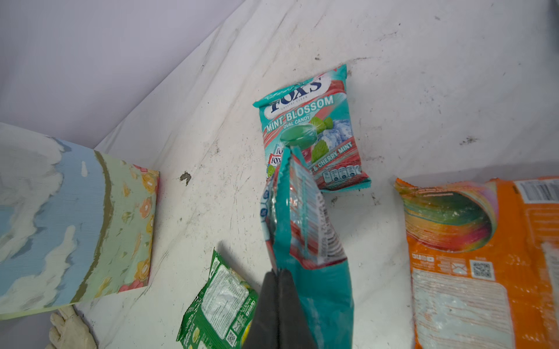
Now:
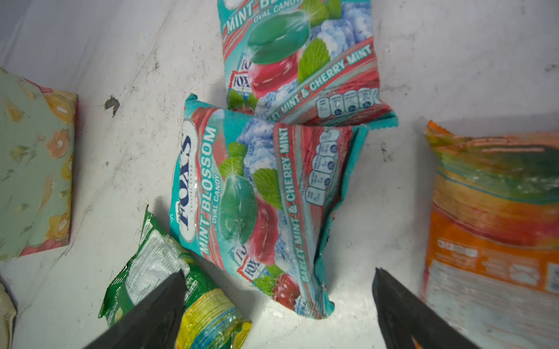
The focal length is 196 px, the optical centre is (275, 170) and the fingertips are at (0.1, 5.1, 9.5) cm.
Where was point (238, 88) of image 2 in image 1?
[274, 164]
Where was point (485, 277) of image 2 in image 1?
[440, 274]
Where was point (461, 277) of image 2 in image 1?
[428, 276]
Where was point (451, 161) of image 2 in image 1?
[409, 203]
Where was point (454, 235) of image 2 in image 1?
[419, 249]
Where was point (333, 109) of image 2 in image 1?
[333, 177]
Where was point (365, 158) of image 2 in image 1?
[362, 204]
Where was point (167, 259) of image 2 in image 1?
[232, 286]
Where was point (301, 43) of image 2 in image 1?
[313, 142]
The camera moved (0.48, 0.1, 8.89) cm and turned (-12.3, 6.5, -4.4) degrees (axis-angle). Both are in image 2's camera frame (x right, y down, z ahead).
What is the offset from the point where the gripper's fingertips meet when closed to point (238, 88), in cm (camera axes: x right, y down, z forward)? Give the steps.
Match in image 1: (274, 164)
Lens distortion: small, but non-square pixels can throw off triangulation
Depth ≈ 16.1 cm
Right of the camera ≈ -3.0 cm
Down from the camera ≈ -6.2 cm
Offset = (right, down, depth) - fingertips = (-3.0, -6.2, 16.1) - (0.1, 5.1, 9.5) = (-3.1, -11.3, 6.6) cm
Would the fingertips close on that exact spot? no
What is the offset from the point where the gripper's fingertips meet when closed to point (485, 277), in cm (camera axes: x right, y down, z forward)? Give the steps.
Match in image 1: (440, 274)
Lens distortion: small
Without the rotation = (440, 274) rotated by (12.3, -6.5, 4.4) degrees = (388, 229)
Parallax in x = 388 - 485 = -97 px
Pixels from centre = 388 - 275 = 113 px
Depth = (focal length · move right - pixels from centre · move ahead) / parallax = (196 · 0.48 - 113 · 8.89) / (-97) = (94.08 - 1004.57) / (-97) = -910.49 / (-97) = 9.4 cm
Right of the camera ≈ 10.1 cm
Down from the camera ≈ 4.8 cm
Offset = (right, down, depth) - fingertips = (10.1, 4.8, 9.4) - (0.1, 5.1, 9.5) = (10.0, -0.3, -0.1) cm
Would the fingertips close on that exact spot? no
